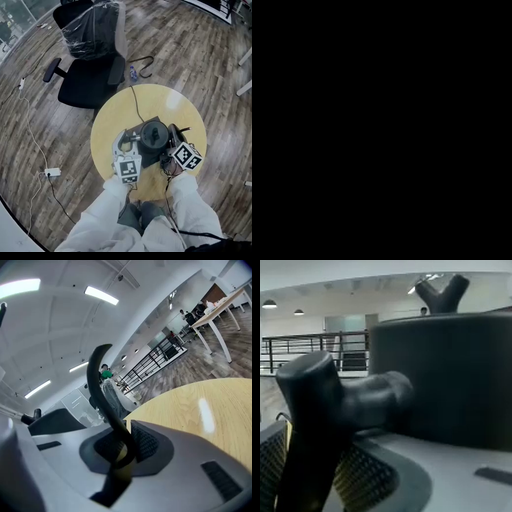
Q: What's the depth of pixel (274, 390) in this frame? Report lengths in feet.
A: Somewhere near 8.4 feet.
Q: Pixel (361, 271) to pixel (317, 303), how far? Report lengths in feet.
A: It's about 8.9 feet.
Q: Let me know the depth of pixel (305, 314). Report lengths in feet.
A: Around 16.7 feet.
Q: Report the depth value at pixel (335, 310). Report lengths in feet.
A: Looks like 17.7 feet.
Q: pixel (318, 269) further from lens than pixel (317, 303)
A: No.
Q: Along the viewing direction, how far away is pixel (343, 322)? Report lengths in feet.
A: 18.8 feet, roughly.
